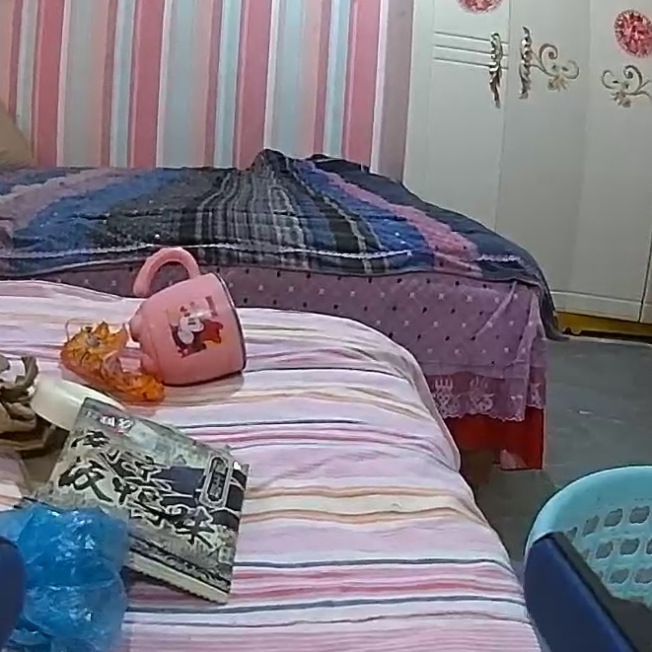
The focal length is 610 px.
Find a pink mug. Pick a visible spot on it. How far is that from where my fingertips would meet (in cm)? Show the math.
Where the fingertips would meet: at (275, 527), depth ≈ 12.9 cm
Pink mug: at (183, 328), depth ≈ 42.6 cm
Forward = object depth − fingertip depth = 42.6 − 12.9 = 29.7 cm
Right of the fingertips ≈ -6.2 cm
Down from the fingertips ≈ -5.8 cm
Total distance = √(forward² + right² + down²) = √(29.7² + (-6.2)² + (-5.8)²) = 30.9 cm
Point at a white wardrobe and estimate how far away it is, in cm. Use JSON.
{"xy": [567, 128], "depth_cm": 217.8}
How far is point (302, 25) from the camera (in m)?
2.62
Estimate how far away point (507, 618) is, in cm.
22.8
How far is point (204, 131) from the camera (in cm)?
281.3
